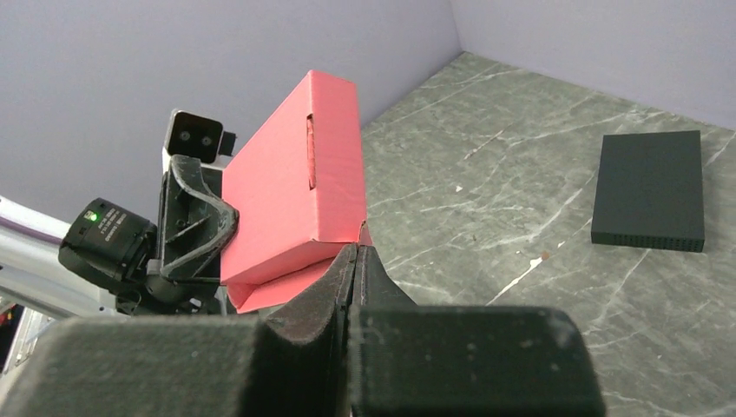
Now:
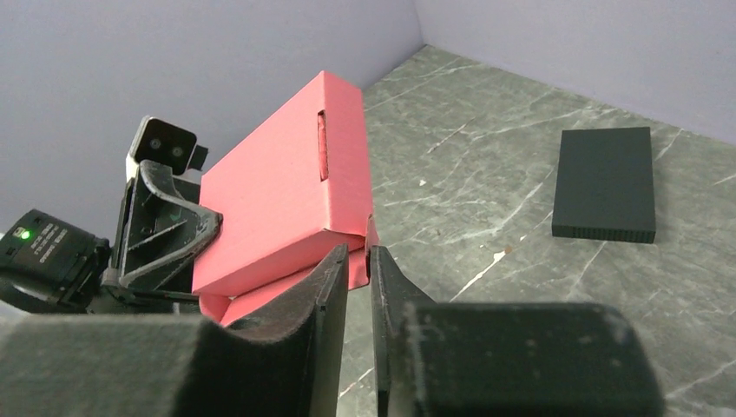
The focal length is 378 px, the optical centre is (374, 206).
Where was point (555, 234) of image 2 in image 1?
[594, 241]
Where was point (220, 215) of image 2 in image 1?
moved
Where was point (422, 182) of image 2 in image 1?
[458, 188]
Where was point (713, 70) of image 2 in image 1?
out of view
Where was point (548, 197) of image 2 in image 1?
[588, 203]
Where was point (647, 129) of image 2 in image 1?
[697, 133]
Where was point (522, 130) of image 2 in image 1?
[561, 136]
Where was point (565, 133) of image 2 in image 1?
[606, 138]
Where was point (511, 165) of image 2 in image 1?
[549, 171]
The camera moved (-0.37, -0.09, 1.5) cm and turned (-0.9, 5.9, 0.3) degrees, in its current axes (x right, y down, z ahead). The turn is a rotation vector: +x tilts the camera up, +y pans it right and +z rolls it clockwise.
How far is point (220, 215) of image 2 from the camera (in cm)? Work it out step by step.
Same point in image 1: it moved, so can't triangulate
Depth ≈ 21.3 cm
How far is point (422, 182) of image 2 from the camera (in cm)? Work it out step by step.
Same point in image 1: (458, 188)
Lens distortion: small
Without the rotation = (458, 188) rotated by (0.9, -5.9, -0.3) degrees = (418, 182)
Shift in x = 418 - 422 = -4 px, too small to triangulate
Depth ≈ 58.9 cm
